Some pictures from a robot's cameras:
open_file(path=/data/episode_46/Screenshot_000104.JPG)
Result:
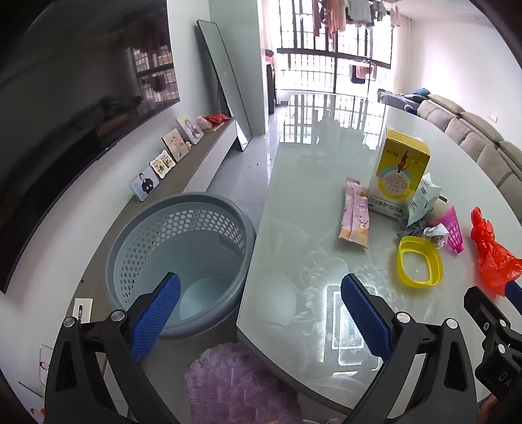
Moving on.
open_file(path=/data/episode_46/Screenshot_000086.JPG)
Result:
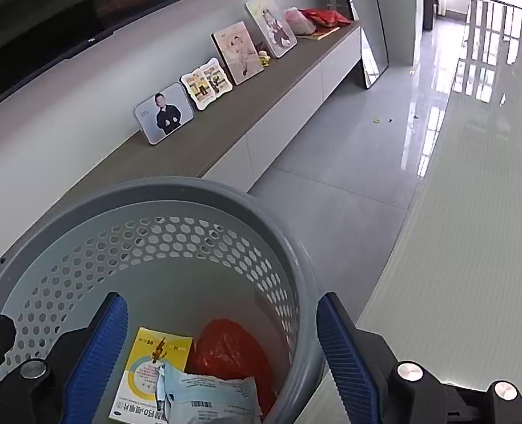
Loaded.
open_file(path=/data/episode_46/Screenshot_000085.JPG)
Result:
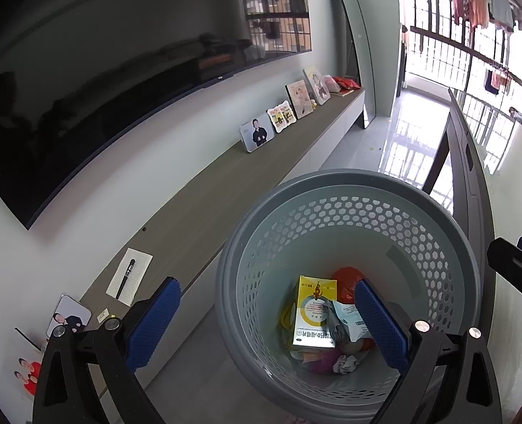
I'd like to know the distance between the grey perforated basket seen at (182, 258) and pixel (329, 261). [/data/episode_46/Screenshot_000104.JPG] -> 33.6 centimetres
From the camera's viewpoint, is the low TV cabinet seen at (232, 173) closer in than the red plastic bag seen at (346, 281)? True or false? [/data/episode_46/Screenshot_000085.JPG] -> false
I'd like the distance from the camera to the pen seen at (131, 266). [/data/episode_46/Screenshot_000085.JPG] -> 57.4 centimetres
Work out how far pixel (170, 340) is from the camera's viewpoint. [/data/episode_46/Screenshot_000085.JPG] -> 52.4 centimetres
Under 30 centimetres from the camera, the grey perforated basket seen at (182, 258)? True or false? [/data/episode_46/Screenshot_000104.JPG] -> false
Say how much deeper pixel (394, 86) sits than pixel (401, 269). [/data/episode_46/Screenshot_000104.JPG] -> 231.5 centimetres
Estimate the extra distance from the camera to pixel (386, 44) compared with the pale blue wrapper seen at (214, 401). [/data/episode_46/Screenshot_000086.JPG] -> 162.2 centimetres
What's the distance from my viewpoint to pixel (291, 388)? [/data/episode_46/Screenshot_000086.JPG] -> 15.3 centimetres
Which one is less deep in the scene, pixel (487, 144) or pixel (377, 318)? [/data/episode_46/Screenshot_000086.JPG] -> pixel (377, 318)
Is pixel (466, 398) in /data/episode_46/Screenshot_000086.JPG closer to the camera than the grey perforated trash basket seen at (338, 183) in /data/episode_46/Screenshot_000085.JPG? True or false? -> true
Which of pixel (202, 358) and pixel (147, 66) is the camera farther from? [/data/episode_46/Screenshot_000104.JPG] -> pixel (147, 66)
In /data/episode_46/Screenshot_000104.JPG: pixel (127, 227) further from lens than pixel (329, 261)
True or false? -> true
